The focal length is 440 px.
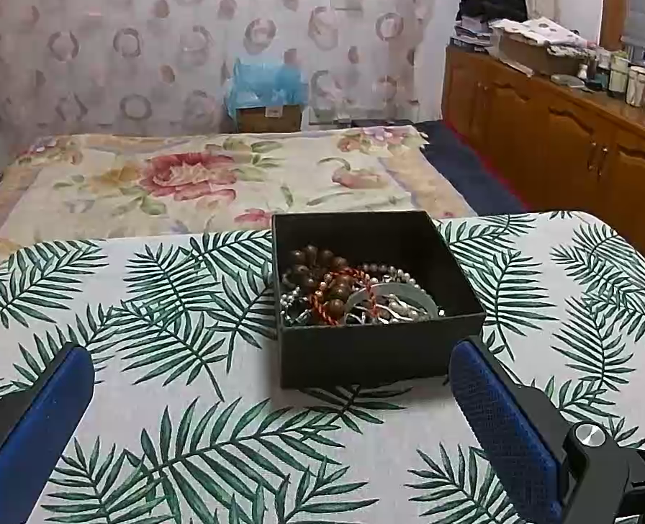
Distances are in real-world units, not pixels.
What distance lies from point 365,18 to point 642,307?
1991 mm

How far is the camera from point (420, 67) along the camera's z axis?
7.058ft

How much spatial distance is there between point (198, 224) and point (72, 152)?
580mm

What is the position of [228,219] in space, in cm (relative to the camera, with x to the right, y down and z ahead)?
(-21.1, -9.4, 97.8)

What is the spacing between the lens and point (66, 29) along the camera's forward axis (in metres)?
1.574

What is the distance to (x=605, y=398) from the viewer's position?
0.886 ft

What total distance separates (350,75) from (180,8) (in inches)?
35.26

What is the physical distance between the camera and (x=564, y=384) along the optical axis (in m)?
0.284

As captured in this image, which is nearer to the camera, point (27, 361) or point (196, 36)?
point (27, 361)

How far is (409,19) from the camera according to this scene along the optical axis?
195.5 cm

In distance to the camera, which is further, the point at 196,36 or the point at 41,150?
the point at 196,36

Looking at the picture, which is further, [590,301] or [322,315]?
[590,301]

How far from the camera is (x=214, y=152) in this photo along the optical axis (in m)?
1.283

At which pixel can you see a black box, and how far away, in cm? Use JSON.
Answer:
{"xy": [366, 358], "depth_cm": 26.7}

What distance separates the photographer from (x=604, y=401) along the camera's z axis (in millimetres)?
268

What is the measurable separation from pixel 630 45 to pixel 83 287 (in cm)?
219.2

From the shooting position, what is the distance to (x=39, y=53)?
1.591m

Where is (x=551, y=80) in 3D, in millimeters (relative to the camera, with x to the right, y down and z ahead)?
(939, -691, 1500)
